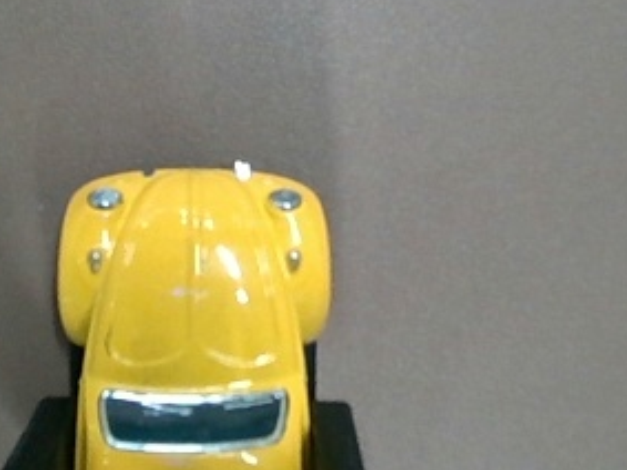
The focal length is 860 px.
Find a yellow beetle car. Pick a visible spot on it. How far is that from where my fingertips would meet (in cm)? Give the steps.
Where the fingertips would meet: at (199, 448), depth ≈ 16.4 cm
Yellow beetle car: at (191, 424), depth ≈ 13.2 cm
Ahead = object depth - fingertip depth = 13.2 - 16.4 = -3.2 cm
Right of the fingertips ≈ 0.1 cm
Down from the fingertips ≈ -1.5 cm
Straight-line distance = √(ahead² + right² + down²) = √((-3.2)² + 0.1² + (-1.5)²) = 3.5 cm
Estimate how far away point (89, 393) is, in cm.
13.3
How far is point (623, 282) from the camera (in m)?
0.173
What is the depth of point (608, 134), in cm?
17.1
